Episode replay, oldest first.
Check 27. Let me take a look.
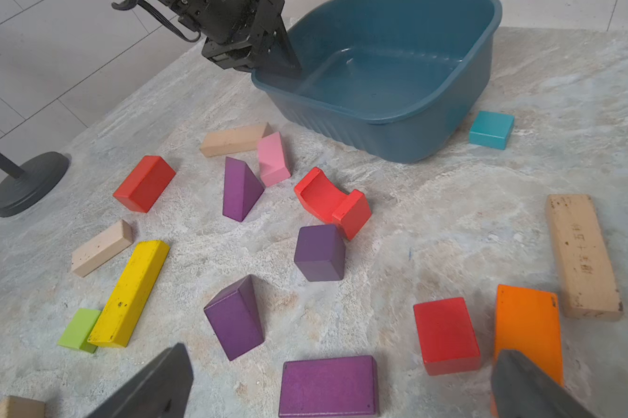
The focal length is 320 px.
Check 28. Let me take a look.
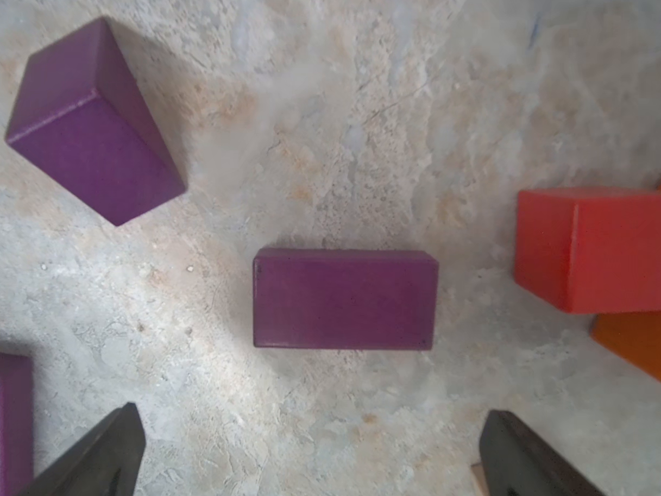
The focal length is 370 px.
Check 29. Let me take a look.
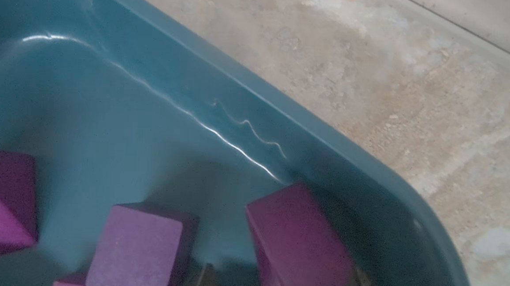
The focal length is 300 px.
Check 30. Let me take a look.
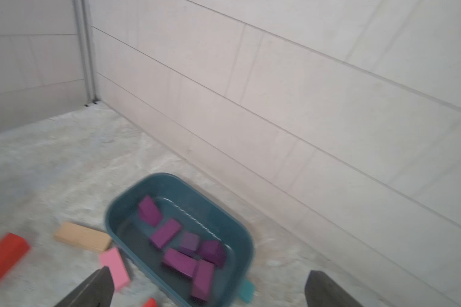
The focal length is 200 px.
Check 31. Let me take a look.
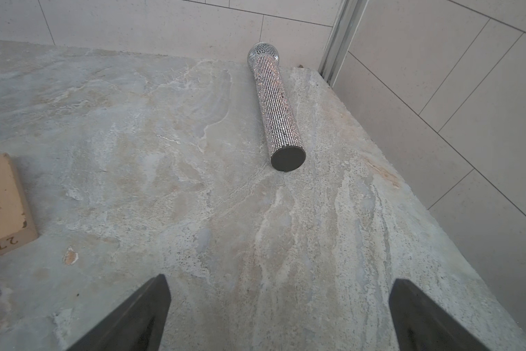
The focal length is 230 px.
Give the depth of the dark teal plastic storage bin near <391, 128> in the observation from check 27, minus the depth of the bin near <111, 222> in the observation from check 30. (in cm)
-11.9 centimeters
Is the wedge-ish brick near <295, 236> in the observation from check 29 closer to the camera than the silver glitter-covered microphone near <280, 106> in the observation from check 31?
yes
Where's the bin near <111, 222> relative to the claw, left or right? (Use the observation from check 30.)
left
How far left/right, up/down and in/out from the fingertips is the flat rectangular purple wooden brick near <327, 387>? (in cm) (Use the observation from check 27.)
left 1.0 centimeters, down 10.2 centimeters, forward 5.5 centimeters
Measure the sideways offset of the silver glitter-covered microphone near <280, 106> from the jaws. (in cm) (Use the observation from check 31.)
left 0.2 centimeters
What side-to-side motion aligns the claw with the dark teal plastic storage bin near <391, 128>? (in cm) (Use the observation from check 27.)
right 3.7 centimeters
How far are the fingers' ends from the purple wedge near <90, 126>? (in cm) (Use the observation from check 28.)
9.5 centimeters
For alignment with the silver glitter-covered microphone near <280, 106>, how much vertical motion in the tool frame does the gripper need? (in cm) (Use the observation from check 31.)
up 1.2 centimeters
